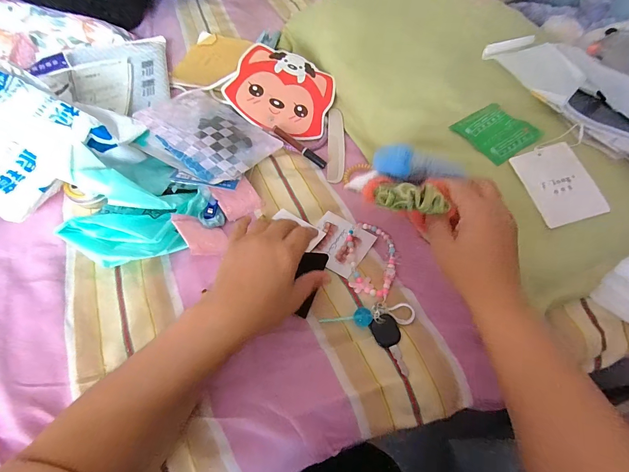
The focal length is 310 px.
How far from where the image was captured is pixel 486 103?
42.4 centimetres

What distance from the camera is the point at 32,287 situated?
34.8 centimetres

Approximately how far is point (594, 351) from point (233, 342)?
1.302ft

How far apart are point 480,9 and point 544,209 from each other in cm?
41.5

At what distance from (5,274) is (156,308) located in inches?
7.48

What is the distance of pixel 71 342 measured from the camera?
0.318 metres

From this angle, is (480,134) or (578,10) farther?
(578,10)

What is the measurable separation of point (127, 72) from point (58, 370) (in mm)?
504

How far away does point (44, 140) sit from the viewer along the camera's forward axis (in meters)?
0.347

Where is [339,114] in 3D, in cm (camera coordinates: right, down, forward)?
(4.3, -20.9, 53.0)

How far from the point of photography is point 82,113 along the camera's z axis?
0.367 m

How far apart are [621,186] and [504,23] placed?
1.218ft

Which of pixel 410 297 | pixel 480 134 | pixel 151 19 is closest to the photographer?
pixel 410 297

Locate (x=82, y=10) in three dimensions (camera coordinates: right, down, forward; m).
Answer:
(-0.448, -0.436, 0.593)

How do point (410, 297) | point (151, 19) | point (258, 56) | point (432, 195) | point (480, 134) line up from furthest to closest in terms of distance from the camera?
point (151, 19) → point (258, 56) → point (480, 134) → point (410, 297) → point (432, 195)

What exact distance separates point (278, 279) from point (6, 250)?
36.3cm

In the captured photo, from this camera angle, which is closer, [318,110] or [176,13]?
[318,110]

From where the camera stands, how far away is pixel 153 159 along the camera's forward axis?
1.425ft

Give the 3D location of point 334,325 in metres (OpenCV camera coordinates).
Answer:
(0.022, 0.098, 0.336)

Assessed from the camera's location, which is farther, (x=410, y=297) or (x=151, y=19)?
(x=151, y=19)

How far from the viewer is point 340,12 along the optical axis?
58.1cm

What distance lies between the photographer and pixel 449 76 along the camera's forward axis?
45.6cm

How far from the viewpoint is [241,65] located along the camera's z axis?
50.2cm
